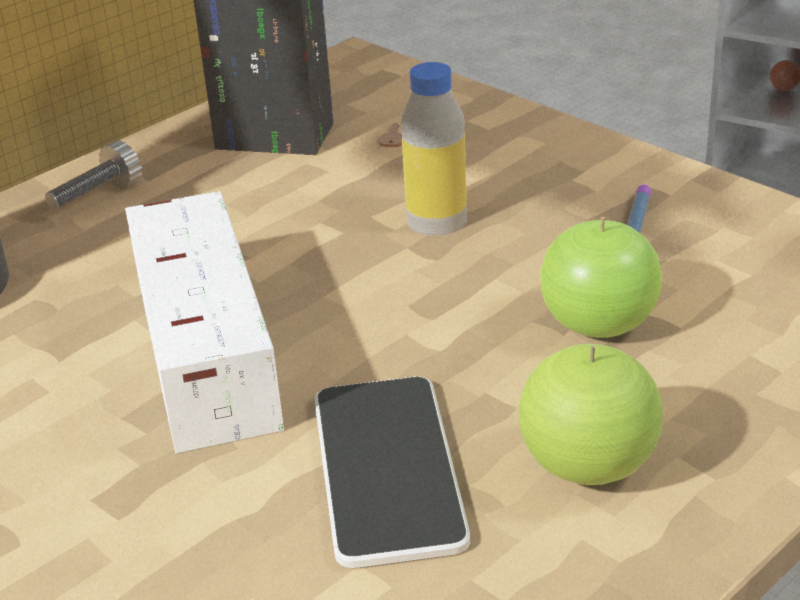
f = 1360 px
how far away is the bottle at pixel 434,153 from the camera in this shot The bottle at pixel 434,153 lies at roughly 39.2 inches from the camera.
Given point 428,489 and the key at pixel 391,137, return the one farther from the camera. Comparing point 428,489 with the key at pixel 391,137, the object at greater depth is the key at pixel 391,137.
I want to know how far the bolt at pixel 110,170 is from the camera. Seen from the camera, the bolt at pixel 110,170 lies at a depth of 43.4 inches.
